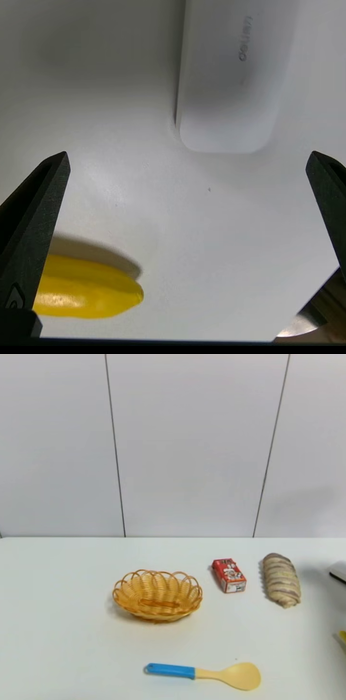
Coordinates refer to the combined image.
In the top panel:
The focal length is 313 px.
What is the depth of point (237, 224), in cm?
25.0
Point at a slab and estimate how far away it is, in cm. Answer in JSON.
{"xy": [232, 77], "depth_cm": 18.1}
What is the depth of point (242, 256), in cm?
26.2
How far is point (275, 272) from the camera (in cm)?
27.5
